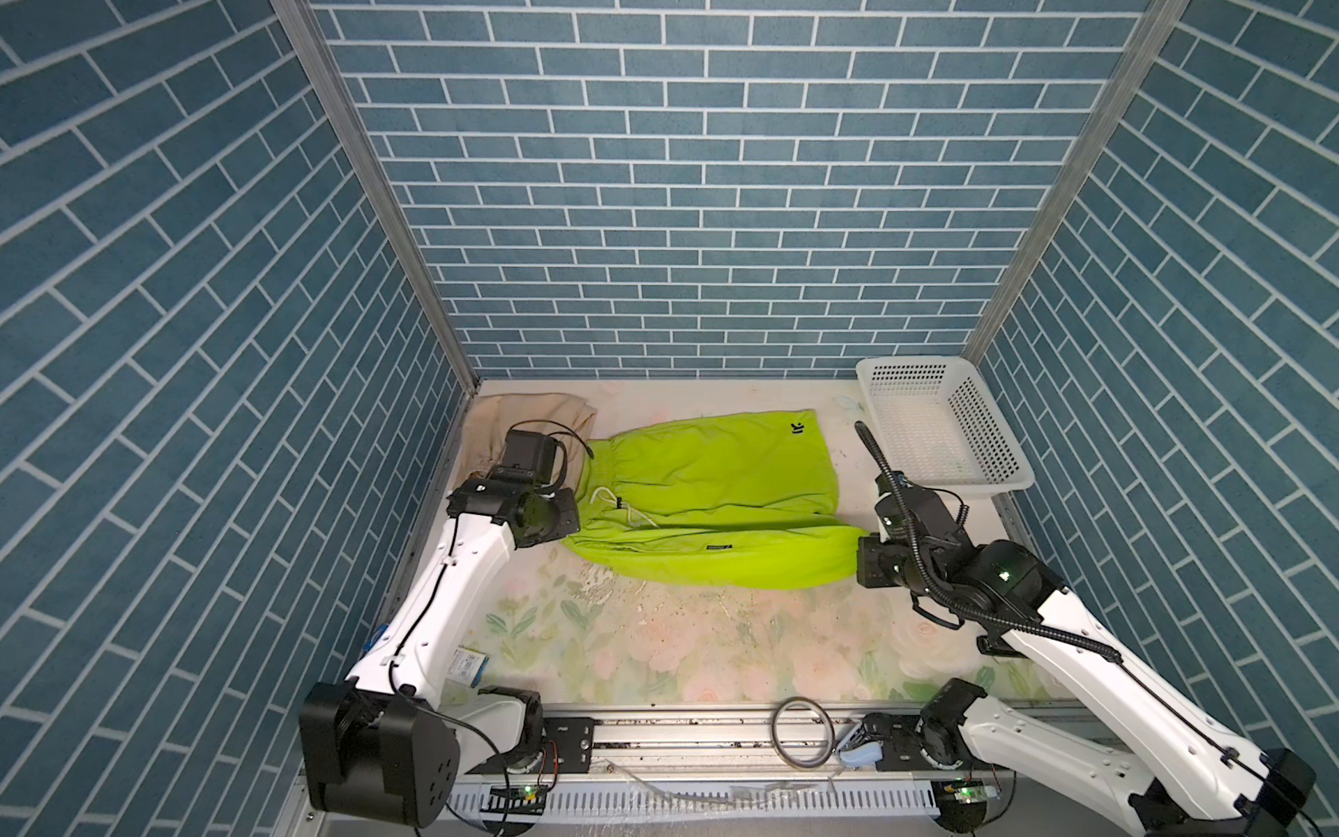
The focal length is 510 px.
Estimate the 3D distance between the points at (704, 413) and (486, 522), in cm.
70.4
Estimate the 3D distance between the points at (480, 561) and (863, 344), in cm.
96.9
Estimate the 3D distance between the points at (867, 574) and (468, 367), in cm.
102.5
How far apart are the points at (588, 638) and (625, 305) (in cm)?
67.6
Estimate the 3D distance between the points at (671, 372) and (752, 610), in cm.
61.9
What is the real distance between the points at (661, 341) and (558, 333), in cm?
23.9
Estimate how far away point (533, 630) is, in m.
0.869
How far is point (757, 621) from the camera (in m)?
0.881
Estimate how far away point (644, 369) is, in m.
1.282
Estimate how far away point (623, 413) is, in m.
1.187
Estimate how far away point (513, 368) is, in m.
1.281
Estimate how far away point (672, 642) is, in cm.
85.6
